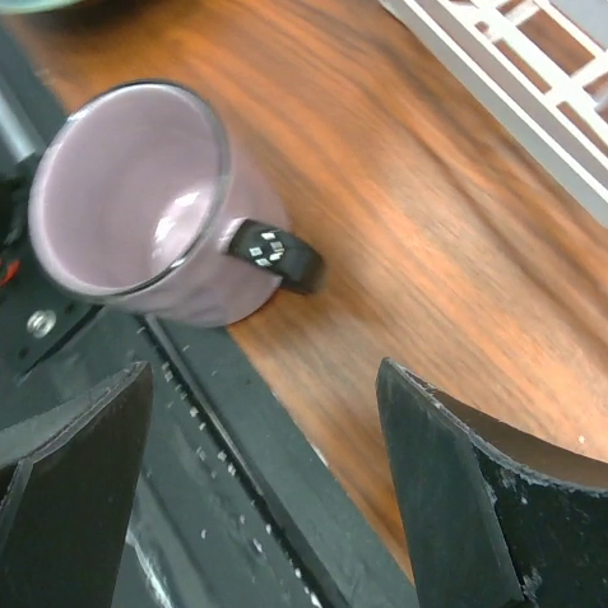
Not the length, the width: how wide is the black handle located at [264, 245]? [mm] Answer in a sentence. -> The estimated width of the black handle located at [264, 245] is 16 mm.
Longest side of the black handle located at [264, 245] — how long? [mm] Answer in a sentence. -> A ruler laid along the black handle located at [264, 245] would read about 39 mm.
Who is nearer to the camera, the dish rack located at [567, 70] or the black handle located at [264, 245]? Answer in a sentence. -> Of the black handle located at [264, 245] and the dish rack located at [567, 70], the one nearer the lens is the black handle.
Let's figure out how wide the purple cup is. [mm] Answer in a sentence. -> The width across the purple cup works out to 86 mm.
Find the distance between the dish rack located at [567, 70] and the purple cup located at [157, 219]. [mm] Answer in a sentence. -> The estimated distance from the purple cup located at [157, 219] to the dish rack located at [567, 70] is 205 mm.
